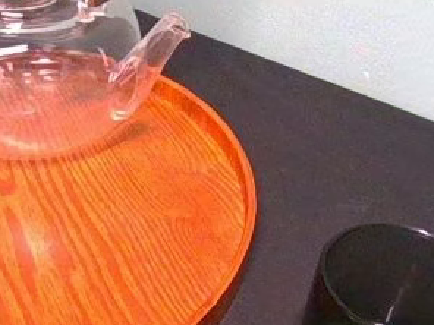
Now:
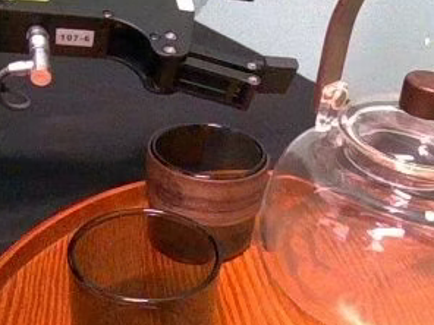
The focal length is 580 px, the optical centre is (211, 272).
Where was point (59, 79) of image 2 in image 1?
out of view
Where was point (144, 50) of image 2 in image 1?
out of view
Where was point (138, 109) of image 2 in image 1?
out of view
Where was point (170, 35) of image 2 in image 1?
out of view
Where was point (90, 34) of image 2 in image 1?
out of view
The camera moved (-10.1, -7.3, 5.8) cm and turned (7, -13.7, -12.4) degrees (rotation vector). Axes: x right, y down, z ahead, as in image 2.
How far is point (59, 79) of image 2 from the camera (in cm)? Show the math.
Same point in image 1: out of view, so can't triangulate
Estimated depth ~ 55.8 cm
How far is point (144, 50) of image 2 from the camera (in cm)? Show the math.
Same point in image 1: out of view, so can't triangulate
Estimated depth ~ 28.7 cm
